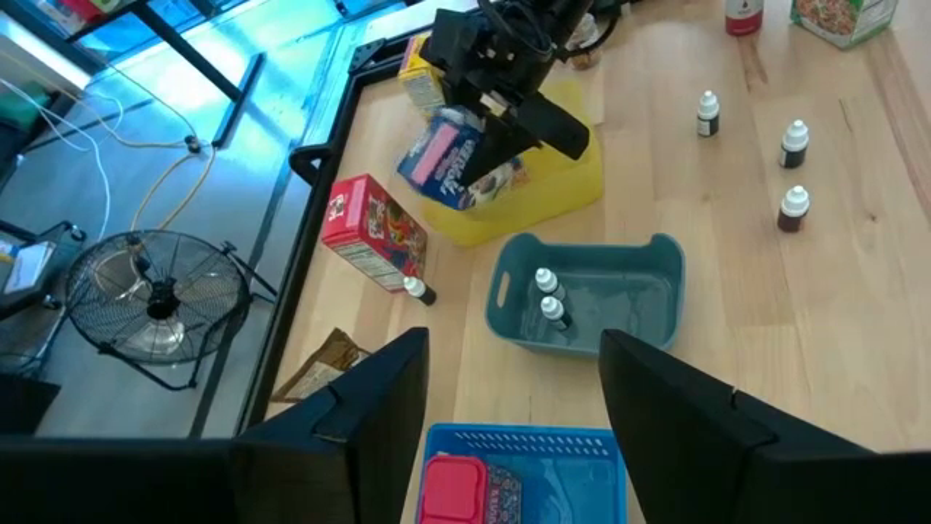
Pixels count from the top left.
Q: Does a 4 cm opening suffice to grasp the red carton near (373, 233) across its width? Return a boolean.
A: false
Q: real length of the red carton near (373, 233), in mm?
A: It measures roughly 121 mm.
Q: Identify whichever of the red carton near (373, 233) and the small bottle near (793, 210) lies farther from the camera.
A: The red carton is deeper.
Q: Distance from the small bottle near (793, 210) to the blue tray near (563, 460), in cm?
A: My estimate is 26.6 cm.
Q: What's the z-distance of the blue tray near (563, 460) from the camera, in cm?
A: About 37.3 cm from the camera.
